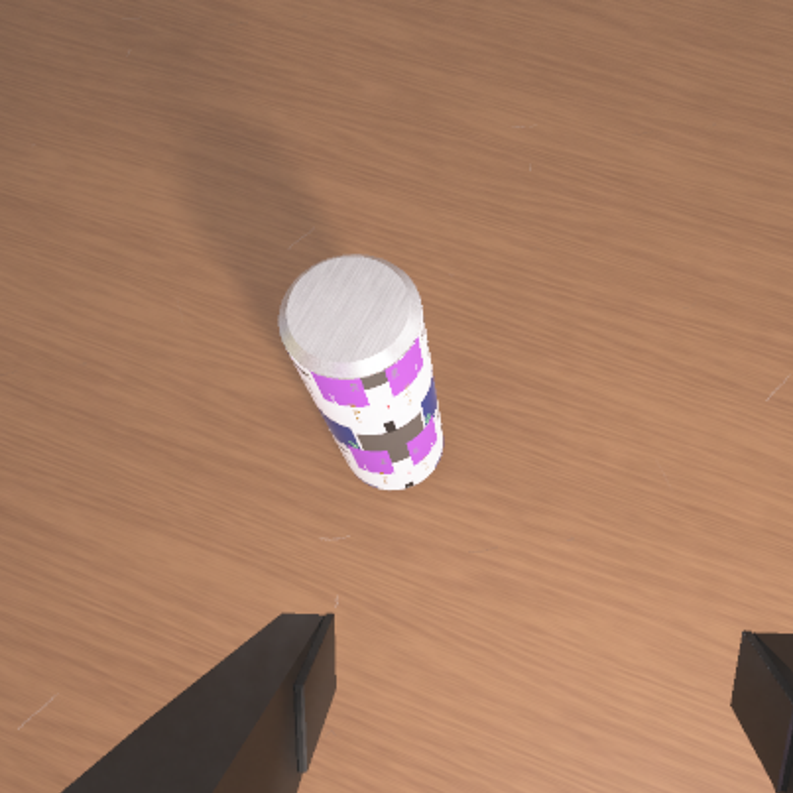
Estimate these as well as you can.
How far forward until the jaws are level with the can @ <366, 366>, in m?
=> Looks like 0.153 metres.
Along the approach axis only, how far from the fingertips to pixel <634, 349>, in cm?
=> Close to 30.7 centimetres.
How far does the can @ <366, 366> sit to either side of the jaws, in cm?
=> Something like 5.0 centimetres left.
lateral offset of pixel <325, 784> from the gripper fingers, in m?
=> Just about 0.081 metres left.
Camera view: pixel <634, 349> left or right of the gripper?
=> I'd say right.
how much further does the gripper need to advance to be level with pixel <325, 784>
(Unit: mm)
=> About 172 millimetres along the axis.
